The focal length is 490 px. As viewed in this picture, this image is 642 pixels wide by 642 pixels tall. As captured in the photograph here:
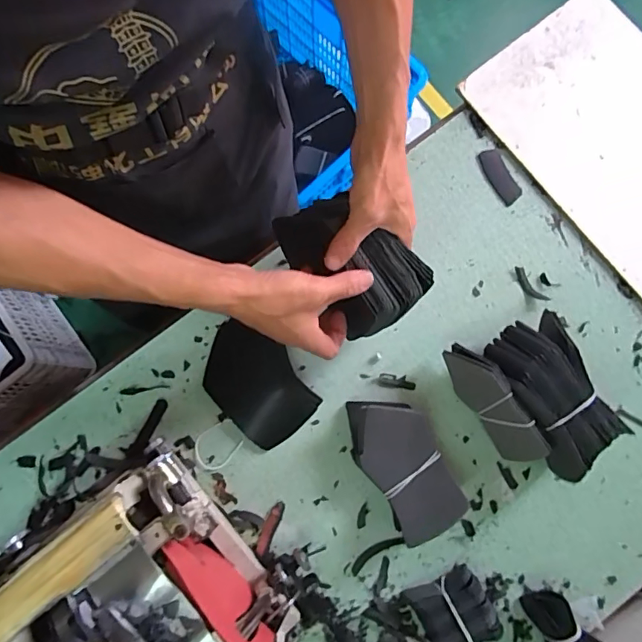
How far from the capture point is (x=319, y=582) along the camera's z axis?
1.683 feet

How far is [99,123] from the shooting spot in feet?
1.08

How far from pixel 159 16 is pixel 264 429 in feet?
1.27

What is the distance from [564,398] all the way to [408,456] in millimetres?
162

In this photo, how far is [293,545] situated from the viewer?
0.52 metres

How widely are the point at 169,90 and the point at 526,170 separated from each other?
41.0cm

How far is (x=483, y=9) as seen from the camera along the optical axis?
1.38m

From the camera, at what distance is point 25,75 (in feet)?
0.86

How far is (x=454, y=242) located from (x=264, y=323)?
26.5cm

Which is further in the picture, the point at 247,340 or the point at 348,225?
the point at 247,340

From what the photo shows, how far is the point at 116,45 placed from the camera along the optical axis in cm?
28.7

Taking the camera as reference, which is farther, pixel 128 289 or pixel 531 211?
pixel 531 211

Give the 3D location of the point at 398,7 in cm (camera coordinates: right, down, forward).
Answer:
(6.0, -24.3, 37.8)

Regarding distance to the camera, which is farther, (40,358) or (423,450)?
(40,358)

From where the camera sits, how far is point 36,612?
1.250ft

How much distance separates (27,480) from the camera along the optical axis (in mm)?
526

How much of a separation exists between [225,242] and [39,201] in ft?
0.86

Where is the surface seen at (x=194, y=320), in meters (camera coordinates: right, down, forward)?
(-0.144, 0.000, 0.553)

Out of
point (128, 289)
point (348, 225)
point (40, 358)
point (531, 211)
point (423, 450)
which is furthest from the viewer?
point (40, 358)

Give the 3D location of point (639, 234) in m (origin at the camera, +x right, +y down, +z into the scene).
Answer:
(0.362, -0.098, 0.552)

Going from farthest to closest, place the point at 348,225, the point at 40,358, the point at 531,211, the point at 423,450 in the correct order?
the point at 40,358
the point at 531,211
the point at 423,450
the point at 348,225

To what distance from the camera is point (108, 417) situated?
1.767ft

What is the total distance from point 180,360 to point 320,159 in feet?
2.76
